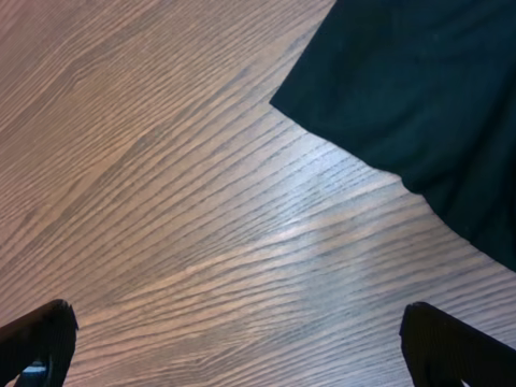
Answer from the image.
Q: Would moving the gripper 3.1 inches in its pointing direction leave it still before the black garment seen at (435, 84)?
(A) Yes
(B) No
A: A
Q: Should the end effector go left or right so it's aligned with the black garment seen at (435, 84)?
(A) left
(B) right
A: B
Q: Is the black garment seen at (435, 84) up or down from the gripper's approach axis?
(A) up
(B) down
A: A
